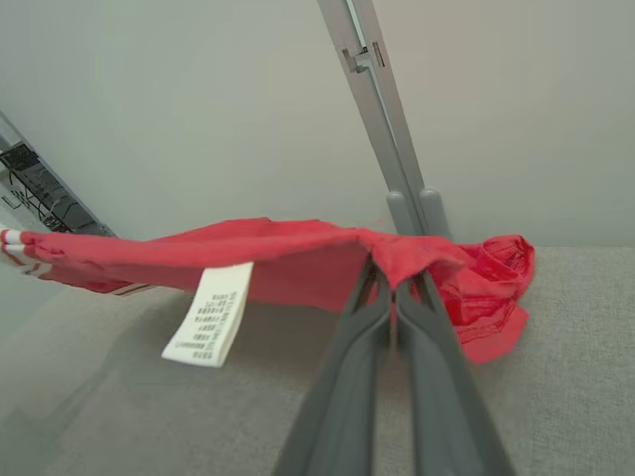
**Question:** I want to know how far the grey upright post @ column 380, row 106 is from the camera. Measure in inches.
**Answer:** around 23.8in

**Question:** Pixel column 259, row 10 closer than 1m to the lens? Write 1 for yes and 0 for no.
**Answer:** 1

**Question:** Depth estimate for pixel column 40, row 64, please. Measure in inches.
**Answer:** around 35.1in

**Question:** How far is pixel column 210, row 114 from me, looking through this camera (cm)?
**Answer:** around 78.1cm

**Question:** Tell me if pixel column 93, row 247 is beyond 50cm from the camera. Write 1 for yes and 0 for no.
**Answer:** 0

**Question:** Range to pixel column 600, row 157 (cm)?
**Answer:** around 48.7cm

